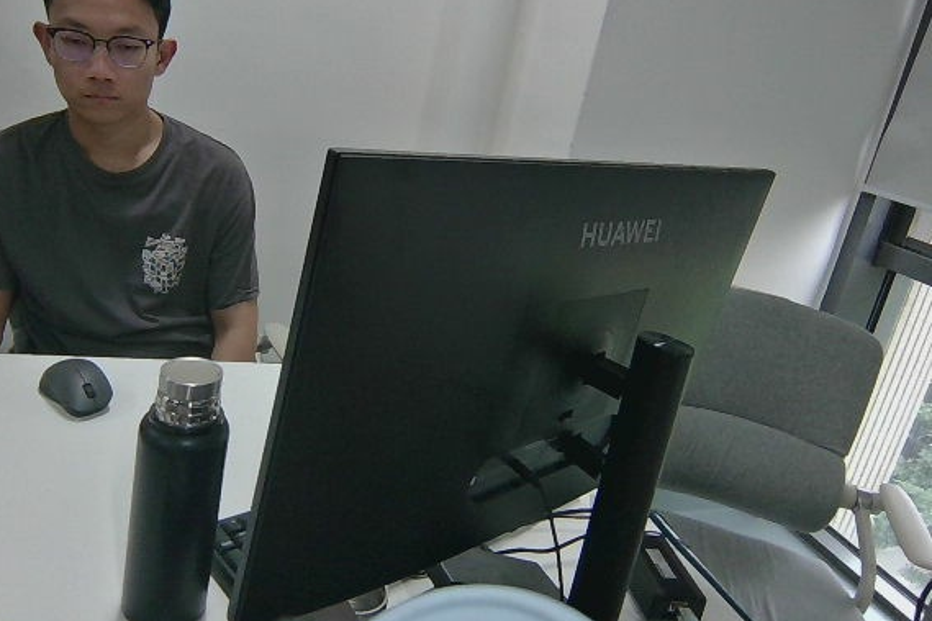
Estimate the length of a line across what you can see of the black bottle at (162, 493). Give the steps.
Real size ≈ 6.6 cm
Edge pixels: (133, 490), (218, 500)
Size in the image = √((218 - 133)² + (500 - 490)²) = 86 px
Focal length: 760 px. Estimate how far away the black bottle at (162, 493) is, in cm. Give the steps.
Distance = focal length · real size / size in the image = 760 · 6.6 / 86 = 58.3 cm
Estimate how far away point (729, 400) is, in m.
1.524
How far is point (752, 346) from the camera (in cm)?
149.7
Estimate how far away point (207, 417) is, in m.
0.594
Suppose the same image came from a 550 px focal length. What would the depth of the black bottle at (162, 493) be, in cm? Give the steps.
Distance = focal length · real size / size in the image = 550 · 6.6 / 86 = 42.2 cm
